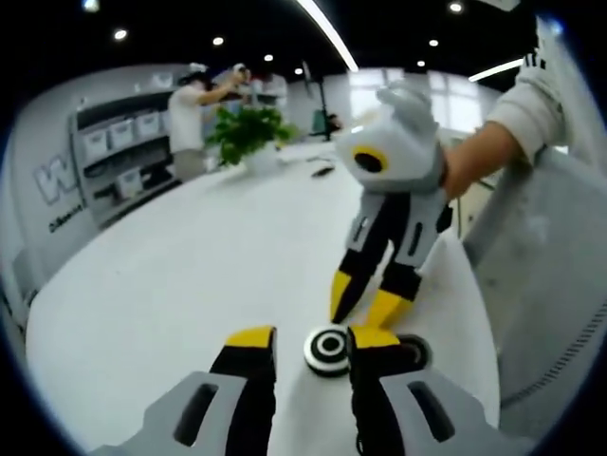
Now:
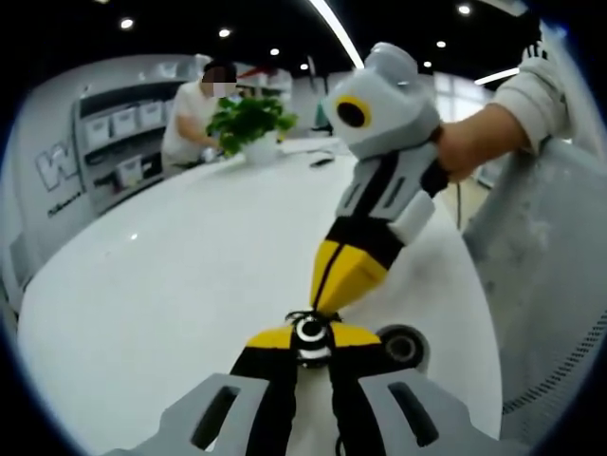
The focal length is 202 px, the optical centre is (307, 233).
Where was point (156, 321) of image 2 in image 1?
[176, 342]
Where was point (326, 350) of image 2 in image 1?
[347, 361]
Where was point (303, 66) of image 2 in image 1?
[297, 71]
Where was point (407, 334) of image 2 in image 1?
[413, 342]
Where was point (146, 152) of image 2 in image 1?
[145, 163]
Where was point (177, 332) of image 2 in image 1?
[200, 351]
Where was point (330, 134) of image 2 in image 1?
[328, 139]
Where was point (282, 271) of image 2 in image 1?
[295, 288]
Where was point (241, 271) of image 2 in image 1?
[256, 290]
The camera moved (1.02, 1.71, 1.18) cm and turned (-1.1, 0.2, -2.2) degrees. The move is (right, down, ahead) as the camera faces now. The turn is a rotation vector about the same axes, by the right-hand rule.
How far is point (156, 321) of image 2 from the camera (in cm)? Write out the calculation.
Same point in image 1: (176, 342)
Lens distortion: too large to triangulate
Depth ~ 14.3 cm
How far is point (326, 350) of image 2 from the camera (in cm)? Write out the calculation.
Same point in image 1: (347, 361)
Lens distortion: too large to triangulate
Depth ~ 10.9 cm
